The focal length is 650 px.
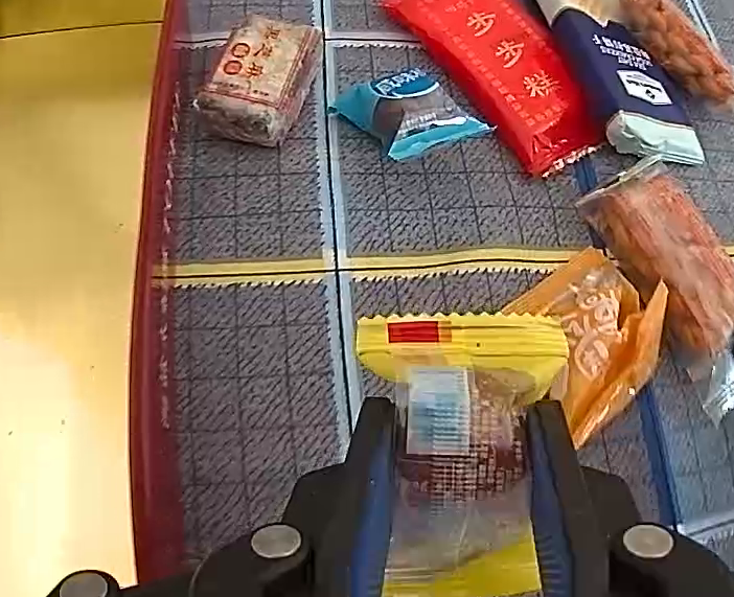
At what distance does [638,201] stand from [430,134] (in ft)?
0.272

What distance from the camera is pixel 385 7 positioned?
269 millimetres

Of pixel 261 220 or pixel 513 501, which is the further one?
pixel 261 220

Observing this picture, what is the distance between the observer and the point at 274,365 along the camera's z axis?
0.689 ft

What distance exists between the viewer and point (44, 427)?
19.3cm

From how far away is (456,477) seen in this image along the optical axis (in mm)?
119

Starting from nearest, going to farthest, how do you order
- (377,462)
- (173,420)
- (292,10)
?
1. (377,462)
2. (173,420)
3. (292,10)

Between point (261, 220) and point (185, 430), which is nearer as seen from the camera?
point (185, 430)

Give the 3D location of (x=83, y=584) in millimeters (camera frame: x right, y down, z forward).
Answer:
(-38, 37, 73)

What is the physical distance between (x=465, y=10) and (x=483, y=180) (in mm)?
83

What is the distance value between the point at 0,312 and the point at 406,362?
0.162m

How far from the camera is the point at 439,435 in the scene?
4.73 inches

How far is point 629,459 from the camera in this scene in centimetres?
20.6

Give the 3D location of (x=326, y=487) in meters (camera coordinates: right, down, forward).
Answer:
(-0.007, 0.029, 0.095)

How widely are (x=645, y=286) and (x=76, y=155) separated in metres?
0.224

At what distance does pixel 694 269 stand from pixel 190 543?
200 mm

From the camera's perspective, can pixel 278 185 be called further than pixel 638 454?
Yes

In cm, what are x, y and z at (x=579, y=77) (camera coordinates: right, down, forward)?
(8.8, -9.3, 24.9)

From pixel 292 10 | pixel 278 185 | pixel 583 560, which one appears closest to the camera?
pixel 583 560

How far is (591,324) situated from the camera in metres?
0.190

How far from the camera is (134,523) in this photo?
14.0 cm

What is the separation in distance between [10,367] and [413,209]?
15.7 centimetres

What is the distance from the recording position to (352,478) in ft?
0.309
